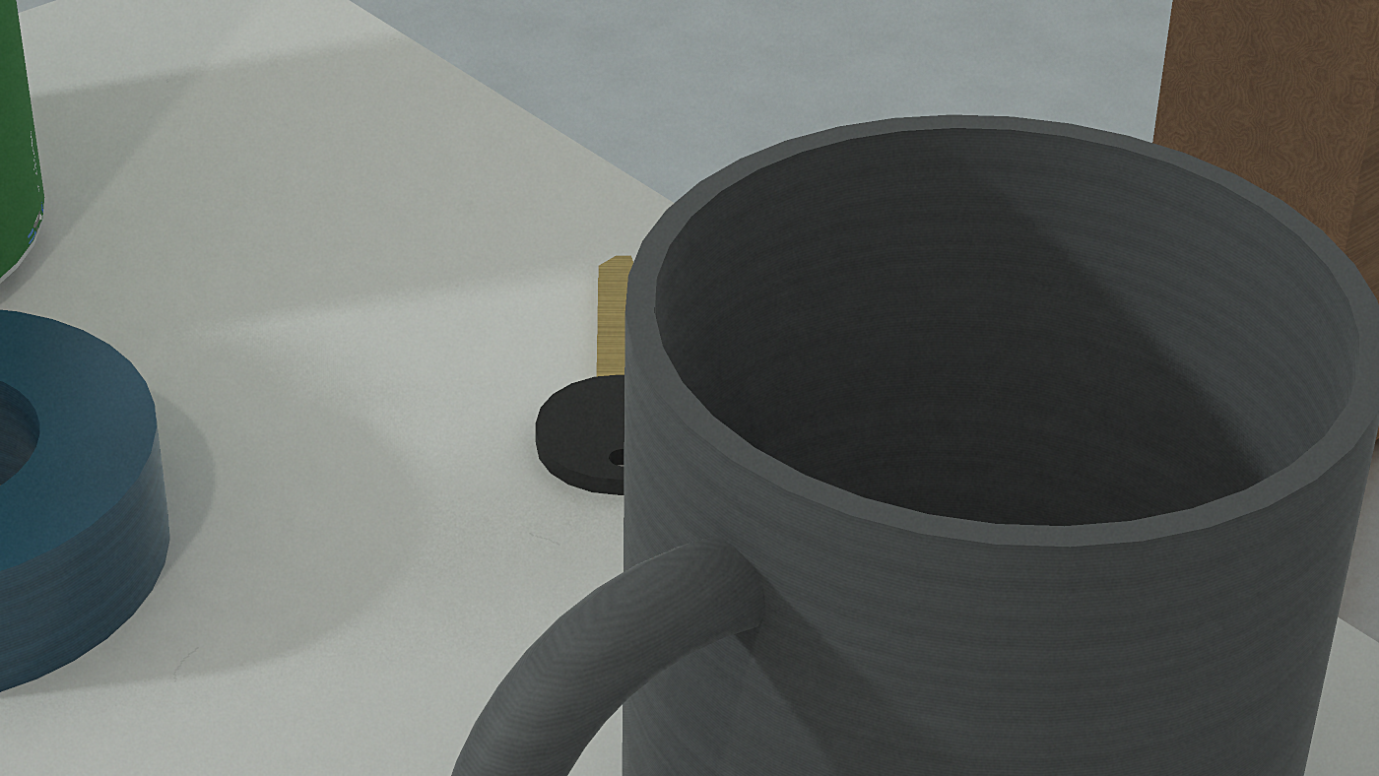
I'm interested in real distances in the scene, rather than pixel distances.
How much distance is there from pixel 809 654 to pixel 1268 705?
48 mm

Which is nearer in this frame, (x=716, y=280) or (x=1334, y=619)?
(x=1334, y=619)

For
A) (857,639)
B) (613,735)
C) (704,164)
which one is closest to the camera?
(857,639)

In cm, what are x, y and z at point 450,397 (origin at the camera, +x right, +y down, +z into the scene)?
(-3.5, 0.1, 39.4)

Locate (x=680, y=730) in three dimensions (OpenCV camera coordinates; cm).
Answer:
(-0.1, 3.6, 28.0)

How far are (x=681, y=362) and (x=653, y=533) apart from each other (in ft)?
0.099

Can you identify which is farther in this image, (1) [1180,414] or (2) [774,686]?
(1) [1180,414]

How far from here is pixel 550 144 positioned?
45.3cm

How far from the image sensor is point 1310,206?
5.709 feet

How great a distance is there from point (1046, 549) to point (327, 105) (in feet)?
0.810

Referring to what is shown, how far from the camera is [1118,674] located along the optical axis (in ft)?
0.831

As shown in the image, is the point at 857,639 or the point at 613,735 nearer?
the point at 857,639

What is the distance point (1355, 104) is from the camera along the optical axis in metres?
1.680

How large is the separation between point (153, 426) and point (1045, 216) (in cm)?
12.4

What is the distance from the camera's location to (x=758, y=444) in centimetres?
31.9

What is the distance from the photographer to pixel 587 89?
2.293 meters

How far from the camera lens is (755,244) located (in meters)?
0.301

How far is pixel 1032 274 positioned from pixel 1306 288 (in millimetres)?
38

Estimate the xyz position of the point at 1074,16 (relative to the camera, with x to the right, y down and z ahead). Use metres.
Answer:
(0.349, -0.337, 2.418)

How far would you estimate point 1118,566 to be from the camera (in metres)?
0.245

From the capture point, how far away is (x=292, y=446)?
15.09 inches

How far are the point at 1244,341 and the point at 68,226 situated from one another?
20.8 cm

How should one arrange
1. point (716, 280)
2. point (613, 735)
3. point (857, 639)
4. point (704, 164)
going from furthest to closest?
point (704, 164) → point (613, 735) → point (716, 280) → point (857, 639)
